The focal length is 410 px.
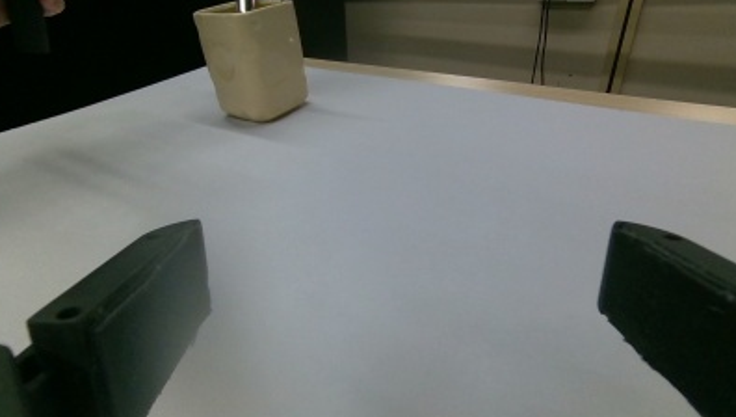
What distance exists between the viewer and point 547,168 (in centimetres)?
30.2

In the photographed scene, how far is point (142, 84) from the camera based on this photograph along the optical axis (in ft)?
2.850

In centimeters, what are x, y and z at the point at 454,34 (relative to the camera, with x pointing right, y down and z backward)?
(32.2, -64.8, -149.8)

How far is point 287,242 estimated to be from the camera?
0.257 metres

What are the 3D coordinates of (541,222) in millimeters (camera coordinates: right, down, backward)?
(108, 9, -251)

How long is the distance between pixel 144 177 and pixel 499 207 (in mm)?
295

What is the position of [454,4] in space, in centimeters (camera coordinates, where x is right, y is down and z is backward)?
(31.2, -73.4, -144.6)

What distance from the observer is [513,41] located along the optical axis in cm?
139.5

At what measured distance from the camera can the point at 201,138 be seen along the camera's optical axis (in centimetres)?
41.0

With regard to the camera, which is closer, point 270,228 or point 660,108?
point 270,228

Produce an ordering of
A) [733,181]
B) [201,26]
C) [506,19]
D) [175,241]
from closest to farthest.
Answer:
[175,241], [733,181], [201,26], [506,19]

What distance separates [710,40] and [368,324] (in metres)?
1.437

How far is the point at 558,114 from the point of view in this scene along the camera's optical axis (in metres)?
0.377

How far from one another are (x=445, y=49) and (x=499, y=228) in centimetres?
145.6

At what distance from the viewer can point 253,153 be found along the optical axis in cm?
36.9

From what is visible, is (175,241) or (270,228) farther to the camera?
(270,228)

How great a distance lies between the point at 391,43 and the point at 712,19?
1.028m

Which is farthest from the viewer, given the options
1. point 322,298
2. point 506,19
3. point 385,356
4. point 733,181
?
point 506,19

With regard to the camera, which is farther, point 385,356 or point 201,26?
point 201,26

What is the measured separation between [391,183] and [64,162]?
0.330 metres

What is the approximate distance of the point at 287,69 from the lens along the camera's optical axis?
0.418 metres

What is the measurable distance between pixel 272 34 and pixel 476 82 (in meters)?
0.274

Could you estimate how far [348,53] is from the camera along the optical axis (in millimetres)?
1792
